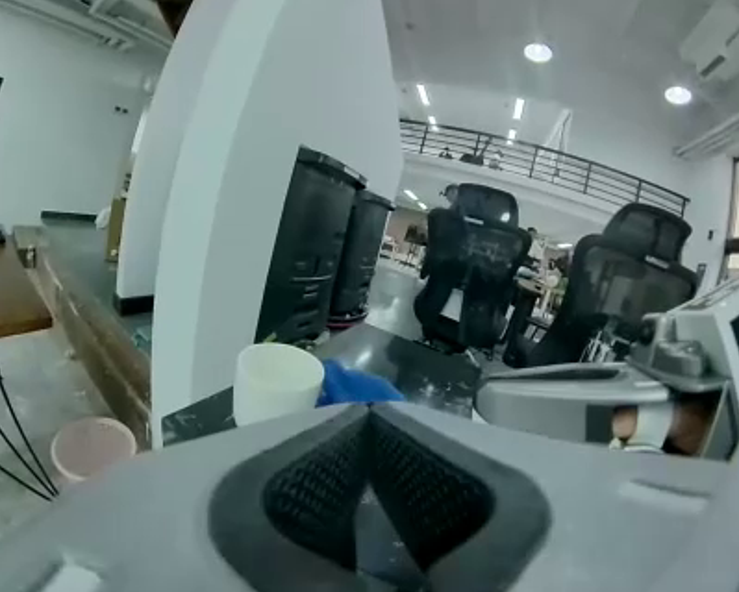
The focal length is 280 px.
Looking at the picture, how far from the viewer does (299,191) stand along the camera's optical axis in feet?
3.52

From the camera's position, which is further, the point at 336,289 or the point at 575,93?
the point at 575,93

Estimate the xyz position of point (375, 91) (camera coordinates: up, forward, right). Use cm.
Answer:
(213.7, 248.3, 5.9)

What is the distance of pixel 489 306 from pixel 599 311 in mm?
574

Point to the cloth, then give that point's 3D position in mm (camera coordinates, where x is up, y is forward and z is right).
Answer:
[363, 383], at (-106, 330, -7)

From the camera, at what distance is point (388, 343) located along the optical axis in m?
0.60

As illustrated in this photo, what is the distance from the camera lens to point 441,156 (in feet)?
19.70

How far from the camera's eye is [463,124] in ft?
19.80

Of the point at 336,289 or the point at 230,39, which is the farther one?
the point at 336,289

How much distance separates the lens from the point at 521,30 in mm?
3422

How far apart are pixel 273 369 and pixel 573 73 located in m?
7.17

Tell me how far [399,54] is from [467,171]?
300.4cm

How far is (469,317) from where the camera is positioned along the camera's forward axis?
1.38 meters

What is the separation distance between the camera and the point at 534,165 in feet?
18.89

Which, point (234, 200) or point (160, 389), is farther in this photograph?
point (160, 389)

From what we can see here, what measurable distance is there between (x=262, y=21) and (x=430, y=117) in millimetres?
7020

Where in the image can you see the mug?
(276,380)

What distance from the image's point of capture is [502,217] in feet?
3.84

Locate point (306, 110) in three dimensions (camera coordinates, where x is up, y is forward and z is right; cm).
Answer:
(53.5, 69.5, -18.3)
